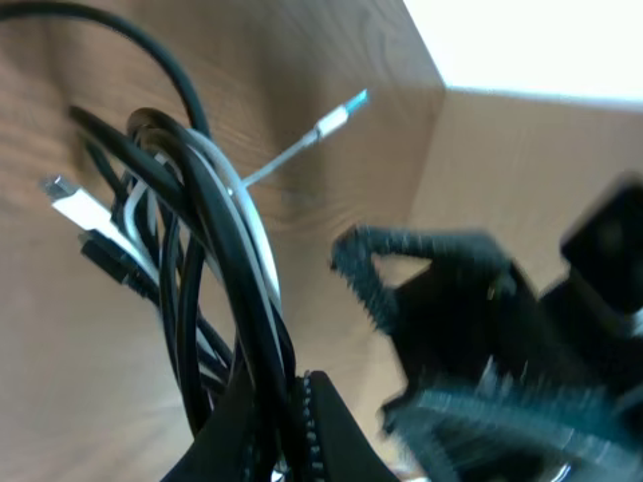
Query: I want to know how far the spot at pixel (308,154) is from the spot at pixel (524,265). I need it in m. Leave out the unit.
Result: 0.577
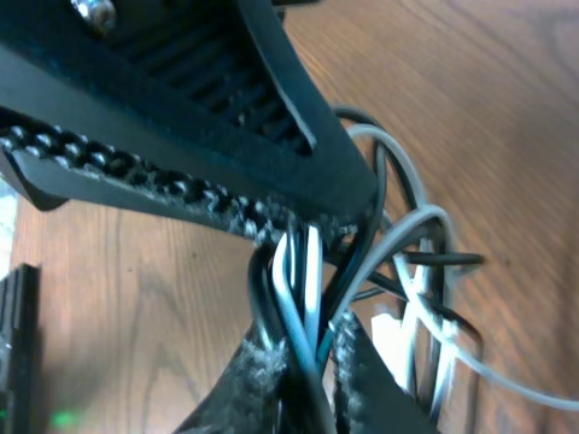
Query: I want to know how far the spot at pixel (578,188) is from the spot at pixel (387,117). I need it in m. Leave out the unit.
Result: 0.172
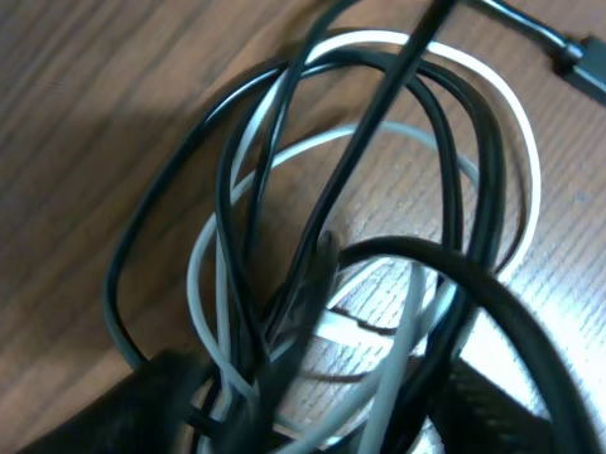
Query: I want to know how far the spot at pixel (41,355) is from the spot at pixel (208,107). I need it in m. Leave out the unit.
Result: 0.101
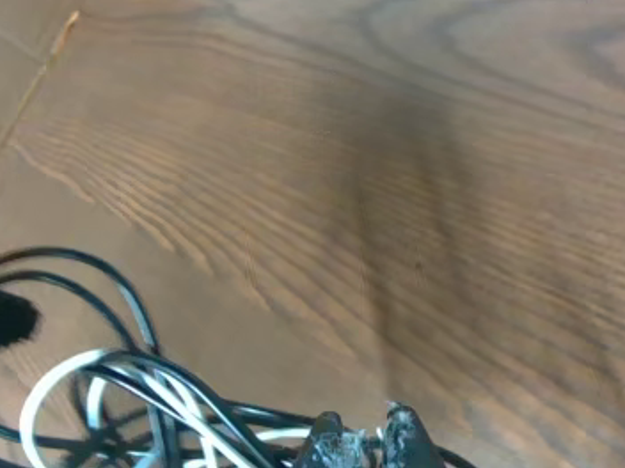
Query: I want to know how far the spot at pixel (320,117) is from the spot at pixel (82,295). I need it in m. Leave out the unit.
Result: 0.294
